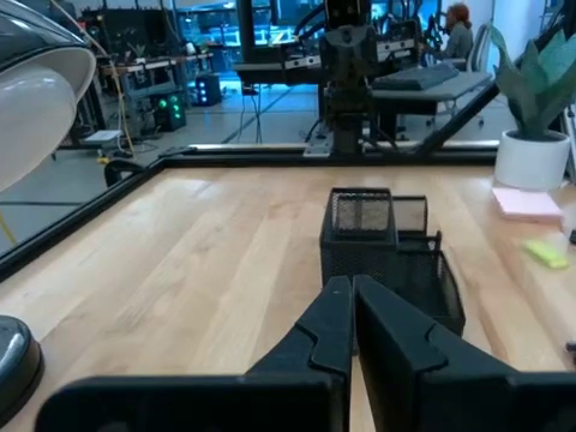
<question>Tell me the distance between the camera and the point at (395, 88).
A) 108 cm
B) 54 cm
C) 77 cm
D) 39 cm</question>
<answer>A</answer>
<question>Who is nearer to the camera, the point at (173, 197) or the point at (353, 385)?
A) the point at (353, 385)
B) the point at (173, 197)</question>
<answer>A</answer>
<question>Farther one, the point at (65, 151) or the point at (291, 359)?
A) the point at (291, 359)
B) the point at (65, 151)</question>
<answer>B</answer>
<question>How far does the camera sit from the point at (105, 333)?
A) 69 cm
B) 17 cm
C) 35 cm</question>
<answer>C</answer>
